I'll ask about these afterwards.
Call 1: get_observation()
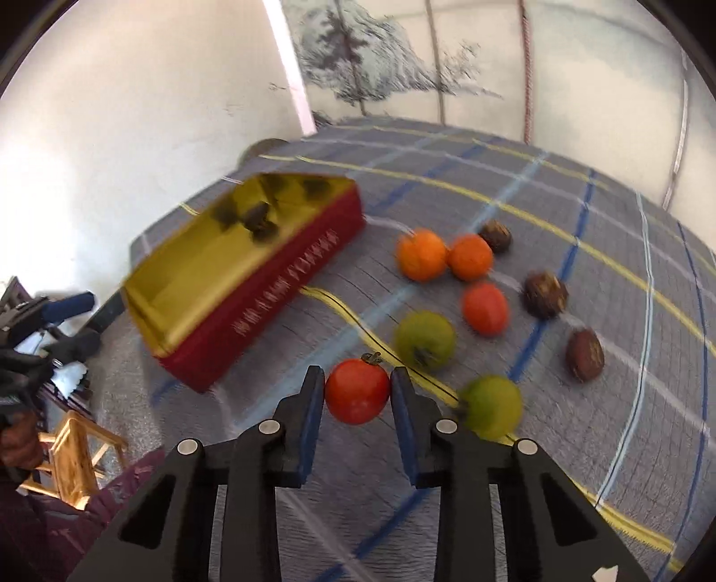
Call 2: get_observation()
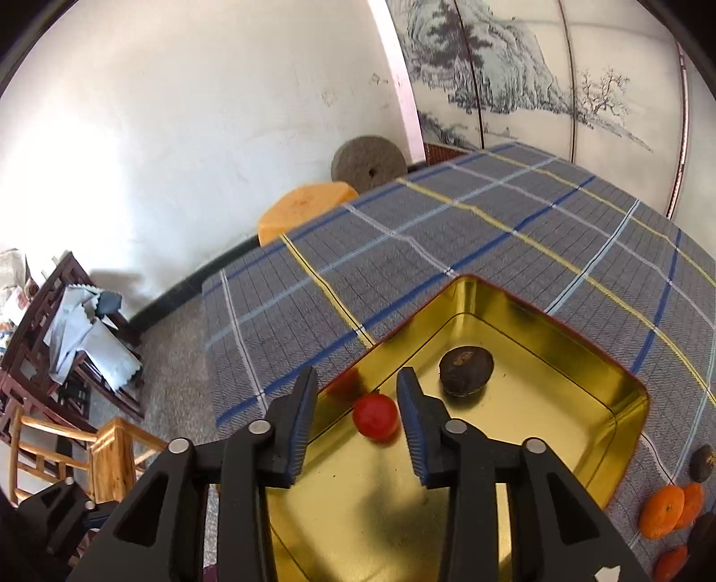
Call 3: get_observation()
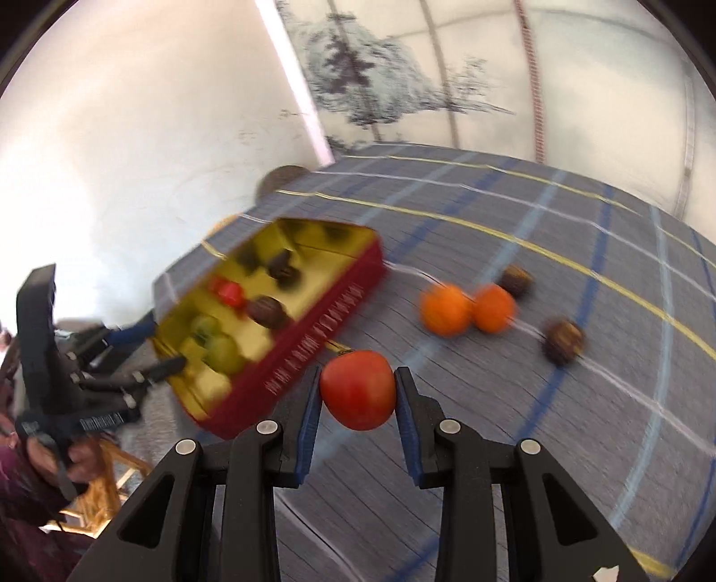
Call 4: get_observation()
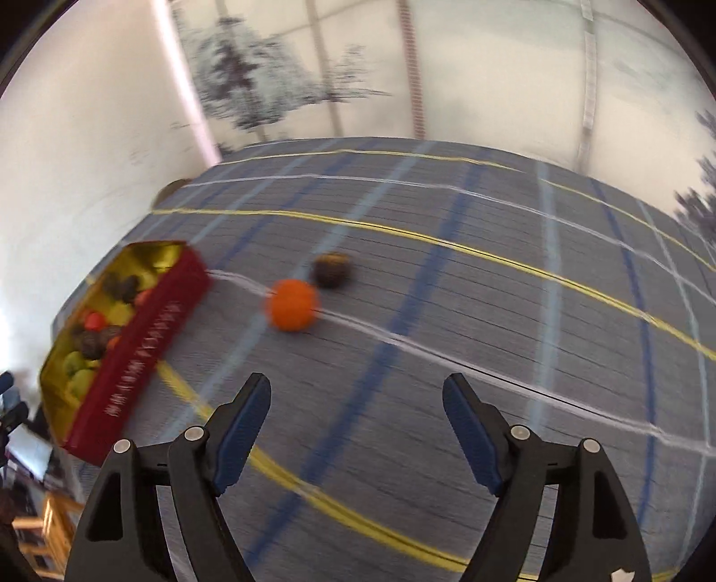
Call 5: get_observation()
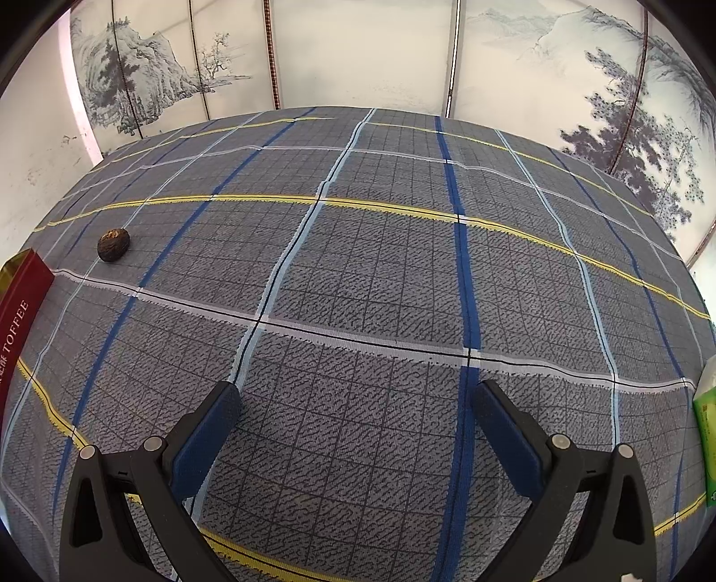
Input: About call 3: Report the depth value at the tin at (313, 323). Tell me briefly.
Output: Approximately 218mm.
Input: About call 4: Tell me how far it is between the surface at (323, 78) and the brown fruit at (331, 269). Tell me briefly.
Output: Roughly 1112mm in a straight line.
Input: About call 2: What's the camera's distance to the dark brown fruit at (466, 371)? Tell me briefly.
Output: The camera is 168mm from the dark brown fruit at (466, 371).
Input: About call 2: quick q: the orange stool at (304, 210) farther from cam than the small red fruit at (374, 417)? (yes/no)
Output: yes
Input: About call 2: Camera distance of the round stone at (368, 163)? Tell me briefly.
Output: Roughly 1432mm from the viewpoint.
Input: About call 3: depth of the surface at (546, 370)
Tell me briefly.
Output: 165mm.
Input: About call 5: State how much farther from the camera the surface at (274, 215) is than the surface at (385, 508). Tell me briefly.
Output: 105mm, approximately.
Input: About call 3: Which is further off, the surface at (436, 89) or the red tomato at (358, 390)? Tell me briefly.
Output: The surface at (436, 89) lies farther out.
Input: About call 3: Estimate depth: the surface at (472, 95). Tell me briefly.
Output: It's roughly 736mm from the lens.
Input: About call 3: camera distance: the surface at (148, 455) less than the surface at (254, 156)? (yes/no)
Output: yes
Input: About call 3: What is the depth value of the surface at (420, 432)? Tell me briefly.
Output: 78mm.
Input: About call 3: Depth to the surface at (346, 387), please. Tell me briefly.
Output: Close to 103mm.
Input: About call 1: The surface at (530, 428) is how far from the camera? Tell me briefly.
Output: Roughly 126mm from the viewpoint.
